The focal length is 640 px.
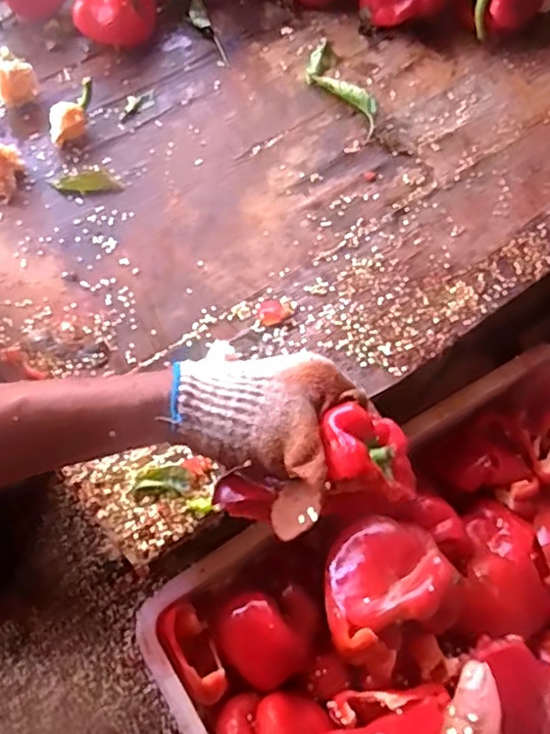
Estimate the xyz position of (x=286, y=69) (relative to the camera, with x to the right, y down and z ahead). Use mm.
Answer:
(13, -329, 709)

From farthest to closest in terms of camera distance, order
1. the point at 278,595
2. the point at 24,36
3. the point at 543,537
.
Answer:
the point at 24,36, the point at 543,537, the point at 278,595

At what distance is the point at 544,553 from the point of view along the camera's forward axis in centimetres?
62.5

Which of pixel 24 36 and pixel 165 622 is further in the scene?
pixel 24 36

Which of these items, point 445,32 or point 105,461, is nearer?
point 105,461

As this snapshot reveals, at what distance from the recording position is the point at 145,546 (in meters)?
0.490

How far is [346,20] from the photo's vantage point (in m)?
0.753

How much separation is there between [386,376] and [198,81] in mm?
387

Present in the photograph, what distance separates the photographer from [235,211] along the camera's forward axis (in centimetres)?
62.5

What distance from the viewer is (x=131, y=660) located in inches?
30.57

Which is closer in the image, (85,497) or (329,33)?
(85,497)

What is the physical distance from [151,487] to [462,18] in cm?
62.9

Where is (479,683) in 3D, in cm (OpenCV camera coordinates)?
(10.6, 16.4, 33.1)

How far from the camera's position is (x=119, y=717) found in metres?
0.754

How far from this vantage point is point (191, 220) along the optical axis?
2.031ft

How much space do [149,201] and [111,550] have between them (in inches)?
18.00

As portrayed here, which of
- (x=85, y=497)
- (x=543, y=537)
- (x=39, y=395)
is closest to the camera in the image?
(x=39, y=395)

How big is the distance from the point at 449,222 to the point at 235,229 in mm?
212

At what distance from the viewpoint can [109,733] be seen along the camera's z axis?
74.7 cm

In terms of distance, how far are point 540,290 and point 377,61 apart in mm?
466

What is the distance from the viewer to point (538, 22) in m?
0.759

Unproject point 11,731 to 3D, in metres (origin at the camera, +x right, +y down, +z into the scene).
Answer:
(-0.316, 0.436, 0.744)

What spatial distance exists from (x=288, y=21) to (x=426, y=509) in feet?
1.883
